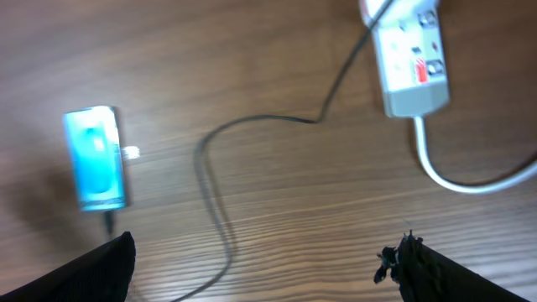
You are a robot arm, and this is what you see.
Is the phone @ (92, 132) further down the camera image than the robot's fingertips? No.
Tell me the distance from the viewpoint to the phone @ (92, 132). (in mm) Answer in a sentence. It's 378 millimetres away.
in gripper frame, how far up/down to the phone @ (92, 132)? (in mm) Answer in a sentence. The gripper should go 64 millimetres down.
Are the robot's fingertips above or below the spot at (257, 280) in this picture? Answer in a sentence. The robot's fingertips appear above the spot at (257, 280) in the picture.
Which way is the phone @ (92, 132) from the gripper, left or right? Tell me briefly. Left, as far as I can tell.
